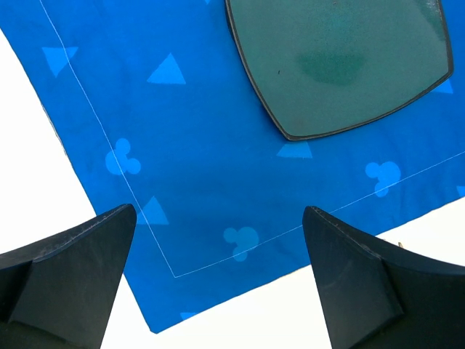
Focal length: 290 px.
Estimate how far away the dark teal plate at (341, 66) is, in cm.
26.3
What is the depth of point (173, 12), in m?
0.26
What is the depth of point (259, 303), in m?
0.29
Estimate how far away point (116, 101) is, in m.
0.27
